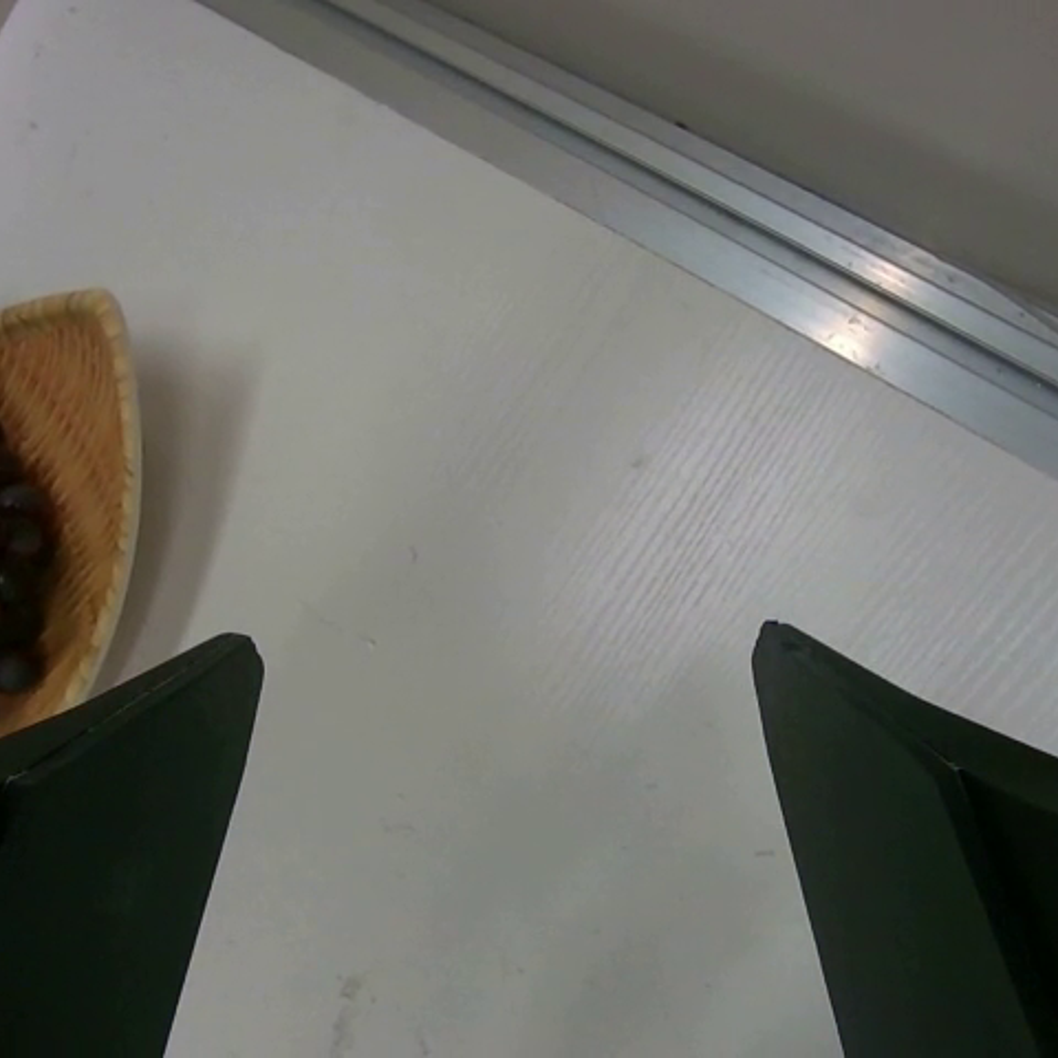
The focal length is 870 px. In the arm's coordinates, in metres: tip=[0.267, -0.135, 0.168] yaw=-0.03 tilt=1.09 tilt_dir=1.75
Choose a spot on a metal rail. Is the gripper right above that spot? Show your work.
Metal rail: at (816, 245)
Going straight down, the gripper lands at: (695, 667)
Gap right in the picture: about 0.049 m
Gap up in the picture: about 0.150 m
Picture right, in the arm's axes = (cos(yaw), sin(yaw)) = (cos(-0.03), sin(-0.03)) = (1.000, -0.030)
Picture up, in the arm's axes = (-sin(yaw), cos(yaw)) = (0.030, 1.000)
Move = gap right * picture right + gap up * picture up = 0.049 * (1.000, -0.030) + 0.150 * (0.030, 1.000) = (0.053, 0.149) m
Target = tip + move = (0.267, -0.135) + (0.053, 0.149) = (0.320, 0.014) m
Length of the move = sqrt(0.053^2 + 0.149^2) = 0.158 m
Lined up (within 0.02 m)? 0.158 >= 0.02, so no
